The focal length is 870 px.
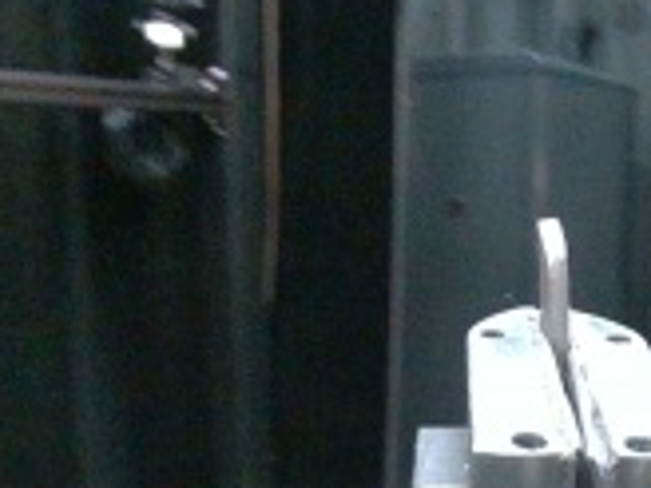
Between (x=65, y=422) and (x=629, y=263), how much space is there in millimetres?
1335

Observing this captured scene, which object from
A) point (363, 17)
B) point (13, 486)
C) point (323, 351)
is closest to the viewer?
point (13, 486)

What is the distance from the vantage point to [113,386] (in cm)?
156.3

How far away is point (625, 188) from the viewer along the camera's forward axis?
1969 millimetres

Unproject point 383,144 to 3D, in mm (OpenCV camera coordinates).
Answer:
(105, -169, 1517)

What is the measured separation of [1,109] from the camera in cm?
139.8

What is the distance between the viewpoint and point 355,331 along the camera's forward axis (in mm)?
1579

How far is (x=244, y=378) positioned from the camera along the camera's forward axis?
5.406ft

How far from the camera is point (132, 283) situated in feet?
5.197

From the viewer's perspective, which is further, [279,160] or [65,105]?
[279,160]

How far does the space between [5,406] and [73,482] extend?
7.29 inches

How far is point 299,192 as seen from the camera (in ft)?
5.371

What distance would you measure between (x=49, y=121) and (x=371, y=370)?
2.174ft

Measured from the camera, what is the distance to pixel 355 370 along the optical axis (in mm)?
1585

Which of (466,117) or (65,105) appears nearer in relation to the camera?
(65,105)

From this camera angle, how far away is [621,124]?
1.945m

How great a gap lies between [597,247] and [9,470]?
3.976 ft

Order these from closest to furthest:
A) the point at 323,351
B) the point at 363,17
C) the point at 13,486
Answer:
the point at 13,486 < the point at 363,17 < the point at 323,351

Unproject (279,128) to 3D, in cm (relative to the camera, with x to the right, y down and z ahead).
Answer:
(-7.5, -20.9, 165.3)

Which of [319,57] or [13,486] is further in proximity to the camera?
[319,57]

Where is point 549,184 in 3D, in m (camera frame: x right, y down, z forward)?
(0.432, -0.115, 1.629)

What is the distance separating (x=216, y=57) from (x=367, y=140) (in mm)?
298

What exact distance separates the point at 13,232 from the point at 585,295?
1093mm
